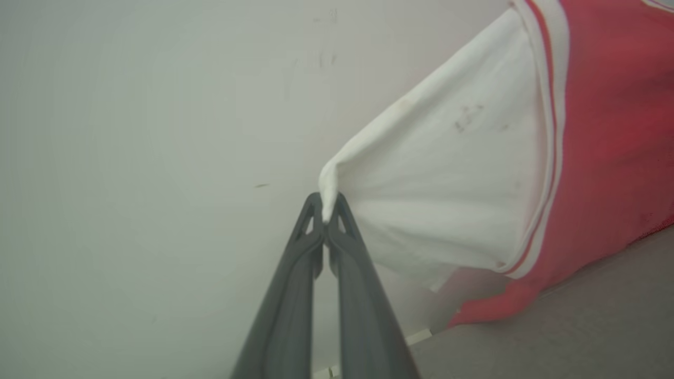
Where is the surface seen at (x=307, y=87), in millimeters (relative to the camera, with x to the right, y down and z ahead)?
(-17, -59, 165)

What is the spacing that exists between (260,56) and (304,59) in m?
0.026

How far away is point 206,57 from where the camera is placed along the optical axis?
0.490 ft

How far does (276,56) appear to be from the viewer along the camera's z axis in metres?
0.156

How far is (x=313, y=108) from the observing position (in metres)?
0.170

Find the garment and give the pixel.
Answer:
(605,157)

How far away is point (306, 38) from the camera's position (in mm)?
153

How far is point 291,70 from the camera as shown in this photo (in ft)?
0.525

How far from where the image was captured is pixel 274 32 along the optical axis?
15.0 cm

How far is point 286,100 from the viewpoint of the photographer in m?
0.167

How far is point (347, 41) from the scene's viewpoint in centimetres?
15.6

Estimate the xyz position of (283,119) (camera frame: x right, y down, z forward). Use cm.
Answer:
(-3.5, -4.0, 17.1)
